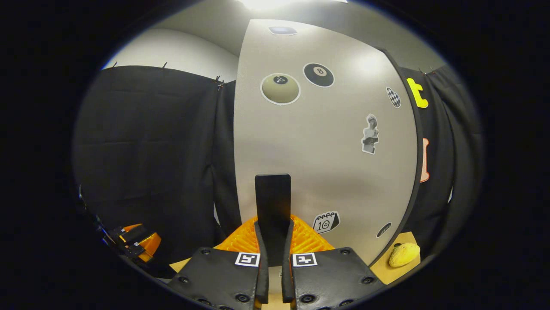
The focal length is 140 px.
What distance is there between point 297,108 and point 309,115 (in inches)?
0.62

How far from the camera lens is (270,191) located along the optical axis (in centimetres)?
11.0

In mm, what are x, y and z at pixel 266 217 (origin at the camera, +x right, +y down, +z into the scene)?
(-8, 58, 108)

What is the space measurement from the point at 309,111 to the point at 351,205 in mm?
147

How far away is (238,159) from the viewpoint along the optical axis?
0.445 feet

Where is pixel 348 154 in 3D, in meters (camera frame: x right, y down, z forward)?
(0.088, -0.005, 0.150)

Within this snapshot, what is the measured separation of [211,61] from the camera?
132.0 cm

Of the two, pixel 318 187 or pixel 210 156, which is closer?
pixel 318 187

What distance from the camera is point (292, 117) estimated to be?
143 mm

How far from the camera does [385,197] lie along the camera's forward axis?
0.157 meters

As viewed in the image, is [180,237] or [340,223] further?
[180,237]

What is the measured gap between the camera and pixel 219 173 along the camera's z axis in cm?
75.0

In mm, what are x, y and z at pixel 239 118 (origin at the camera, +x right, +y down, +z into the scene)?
(-39, -48, 137)

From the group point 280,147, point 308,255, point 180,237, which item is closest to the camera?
point 308,255

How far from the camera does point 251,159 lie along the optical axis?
13.8 cm

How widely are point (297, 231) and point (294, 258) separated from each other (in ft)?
0.134

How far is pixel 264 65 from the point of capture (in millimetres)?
140

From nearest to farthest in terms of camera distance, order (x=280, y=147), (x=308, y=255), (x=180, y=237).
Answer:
(x=308, y=255)
(x=280, y=147)
(x=180, y=237)

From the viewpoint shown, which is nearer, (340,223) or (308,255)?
(308,255)

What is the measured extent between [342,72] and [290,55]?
3.21 inches

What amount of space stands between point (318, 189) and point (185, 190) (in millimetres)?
790

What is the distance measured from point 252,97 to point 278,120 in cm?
4.3

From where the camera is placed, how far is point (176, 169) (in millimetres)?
638
